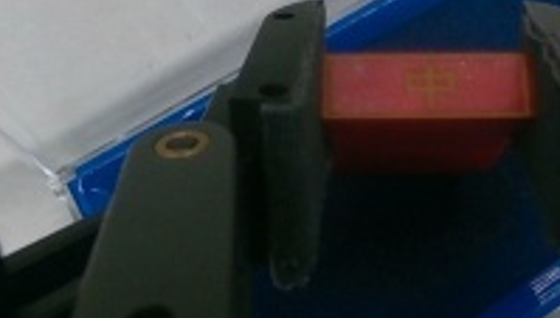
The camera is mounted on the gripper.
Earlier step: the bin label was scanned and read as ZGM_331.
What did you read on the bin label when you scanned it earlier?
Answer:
ZGM_331
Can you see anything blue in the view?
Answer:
Yes, there is.
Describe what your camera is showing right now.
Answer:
Dark gripper fingers are on either side of a red block with a gold border and symbol, above a dark blue area with a clear plastic edge and a pale surface at the upper left.
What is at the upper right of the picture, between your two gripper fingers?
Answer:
A red block with gold markings
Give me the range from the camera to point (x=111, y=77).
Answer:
17.0 cm
